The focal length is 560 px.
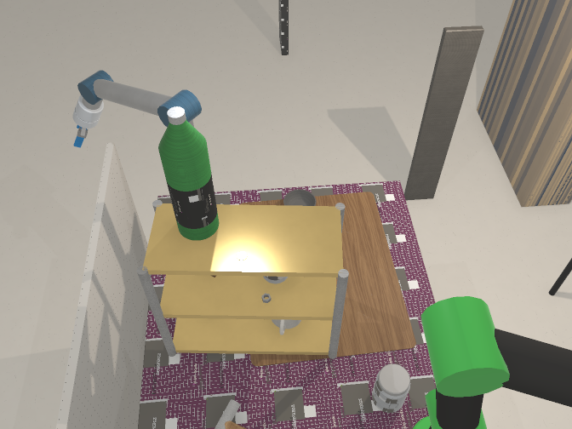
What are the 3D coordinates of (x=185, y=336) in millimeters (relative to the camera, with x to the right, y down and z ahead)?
(-258, 313, 1430)

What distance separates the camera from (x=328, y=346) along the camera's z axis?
140.8cm

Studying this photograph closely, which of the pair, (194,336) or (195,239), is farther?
(194,336)

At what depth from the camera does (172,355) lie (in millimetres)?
1407

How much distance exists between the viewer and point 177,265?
1137 millimetres

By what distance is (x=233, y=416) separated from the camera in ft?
4.27

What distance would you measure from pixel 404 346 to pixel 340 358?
0.555 ft

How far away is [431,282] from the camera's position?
2.61m

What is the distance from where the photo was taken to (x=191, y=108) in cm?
126.2

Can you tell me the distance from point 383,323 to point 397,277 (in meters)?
0.15

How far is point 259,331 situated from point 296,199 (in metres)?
0.47

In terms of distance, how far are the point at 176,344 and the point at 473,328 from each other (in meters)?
0.84

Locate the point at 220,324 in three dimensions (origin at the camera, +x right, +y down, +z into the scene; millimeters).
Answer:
(-172, 287, 1451)

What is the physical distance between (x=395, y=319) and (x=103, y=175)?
2.868 ft

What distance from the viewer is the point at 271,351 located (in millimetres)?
1403

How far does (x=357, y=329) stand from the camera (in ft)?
4.77

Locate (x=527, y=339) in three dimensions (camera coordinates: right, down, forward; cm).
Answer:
(36.6, 18.9, 83.2)

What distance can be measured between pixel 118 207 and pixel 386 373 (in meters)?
0.87

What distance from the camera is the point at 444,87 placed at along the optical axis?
7.778 ft
